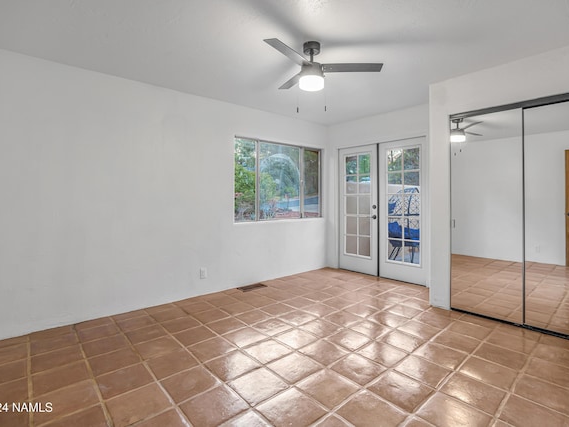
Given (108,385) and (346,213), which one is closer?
(108,385)

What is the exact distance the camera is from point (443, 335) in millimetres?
2791

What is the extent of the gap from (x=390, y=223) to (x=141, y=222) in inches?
140

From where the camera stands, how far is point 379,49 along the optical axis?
275cm

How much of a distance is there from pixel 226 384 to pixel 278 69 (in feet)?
9.48

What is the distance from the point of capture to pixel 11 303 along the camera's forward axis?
2850 millimetres

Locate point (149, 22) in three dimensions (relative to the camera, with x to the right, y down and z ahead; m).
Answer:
(-1.03, -1.46, 2.37)

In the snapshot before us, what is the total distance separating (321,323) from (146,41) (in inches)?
120

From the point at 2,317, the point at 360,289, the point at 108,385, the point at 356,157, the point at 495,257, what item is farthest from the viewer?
the point at 356,157

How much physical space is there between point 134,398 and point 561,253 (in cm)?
390

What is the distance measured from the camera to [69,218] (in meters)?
3.13

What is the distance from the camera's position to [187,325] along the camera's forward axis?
122 inches

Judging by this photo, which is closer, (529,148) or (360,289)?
(529,148)

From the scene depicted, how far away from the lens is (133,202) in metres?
3.52

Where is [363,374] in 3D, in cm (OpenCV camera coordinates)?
(57, 116, 218)

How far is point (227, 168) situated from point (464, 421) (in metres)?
3.63

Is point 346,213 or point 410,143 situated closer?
point 410,143

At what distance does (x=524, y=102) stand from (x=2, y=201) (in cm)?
499

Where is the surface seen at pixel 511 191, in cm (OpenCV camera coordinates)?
(237, -23, 313)

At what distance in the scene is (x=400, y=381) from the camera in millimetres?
2089

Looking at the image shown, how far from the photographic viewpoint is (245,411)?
1.83 m

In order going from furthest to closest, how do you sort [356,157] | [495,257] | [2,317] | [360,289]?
[356,157]
[360,289]
[495,257]
[2,317]

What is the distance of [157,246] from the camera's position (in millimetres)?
3689
